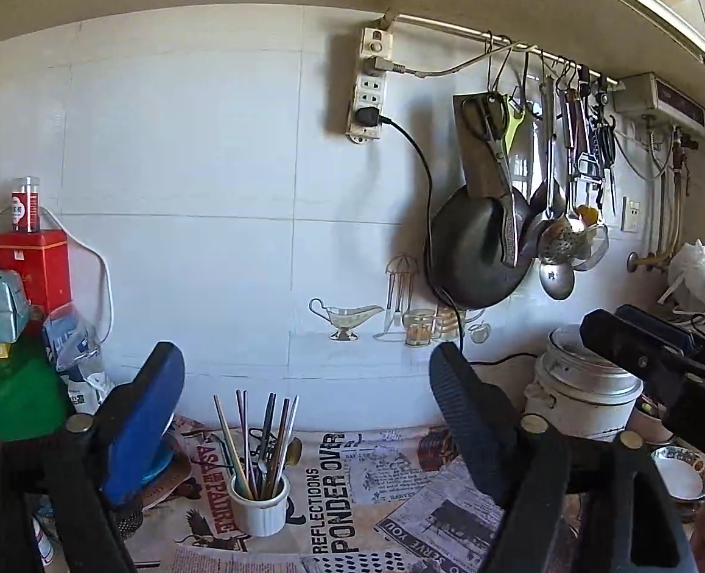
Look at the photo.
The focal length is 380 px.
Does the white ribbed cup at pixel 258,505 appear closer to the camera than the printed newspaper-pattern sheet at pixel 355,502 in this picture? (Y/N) Y
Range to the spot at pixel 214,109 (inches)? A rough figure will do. 21 inches
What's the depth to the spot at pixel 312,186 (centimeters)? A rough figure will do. 60 centimeters
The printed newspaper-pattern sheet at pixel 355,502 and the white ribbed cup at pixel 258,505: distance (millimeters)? 207 millimeters
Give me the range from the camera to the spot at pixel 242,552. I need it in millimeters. 444 millimeters
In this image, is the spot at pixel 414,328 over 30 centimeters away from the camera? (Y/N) Y
